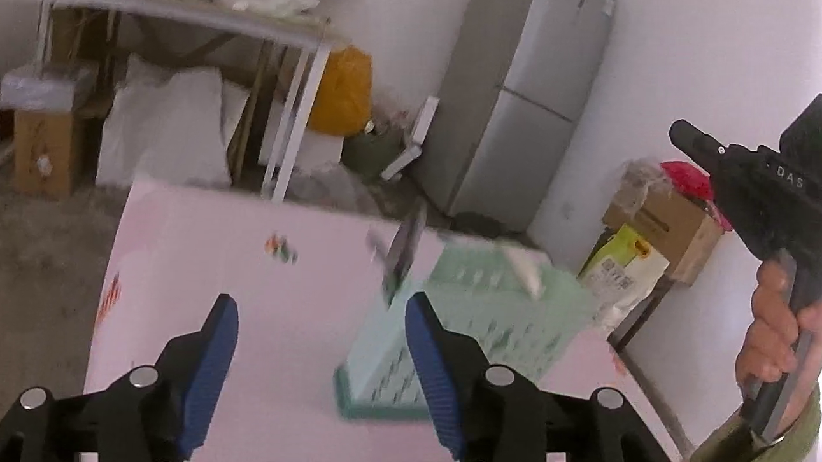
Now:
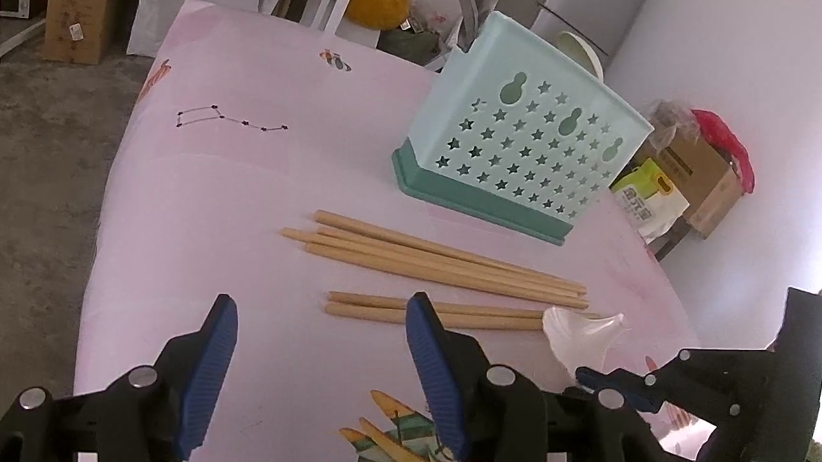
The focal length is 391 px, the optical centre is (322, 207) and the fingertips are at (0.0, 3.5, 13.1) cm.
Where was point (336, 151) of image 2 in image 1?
[278, 386]
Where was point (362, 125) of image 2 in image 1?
[305, 341]
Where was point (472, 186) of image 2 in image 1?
[406, 408]
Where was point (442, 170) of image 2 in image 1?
[376, 403]
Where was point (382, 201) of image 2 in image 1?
[322, 437]
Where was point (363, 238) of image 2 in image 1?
out of view
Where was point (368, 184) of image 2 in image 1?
[308, 421]
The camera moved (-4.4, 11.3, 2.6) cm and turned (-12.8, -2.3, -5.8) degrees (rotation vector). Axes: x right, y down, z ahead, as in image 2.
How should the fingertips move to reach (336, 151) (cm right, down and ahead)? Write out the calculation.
Same point in image 1: (278, 386)
Lens distortion: too large to triangulate
Estimated depth ≈ 28.6 cm
Right of the camera = (x - centre x) × depth / focal length = (336 - 322) × 28.6 / 391 = 1.0 cm
Down from the camera = (y - centre y) × depth / focal length = (151 - 207) × 28.6 / 391 = -4.1 cm
From the fingertips = (right, down, depth) - fingertips = (1.0, -4.1, 28.6) - (0.0, 3.5, 13.1) = (1.0, -7.6, 15.5) cm
Would closing now pinch that exact spot? no
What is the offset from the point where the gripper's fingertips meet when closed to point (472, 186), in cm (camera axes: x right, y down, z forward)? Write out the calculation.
Same point in image 1: (406, 408)
Lens distortion: too large to triangulate
Estimated depth ≈ 27.5 cm
Right of the camera ≈ 11.1 cm
Down from the camera ≈ -1.5 cm
From the fingertips = (right, down, depth) - fingertips = (11.1, -1.5, 27.5) - (0.0, 3.5, 13.1) = (11.1, -5.0, 14.4) cm
Would closing now pinch that exact spot? no
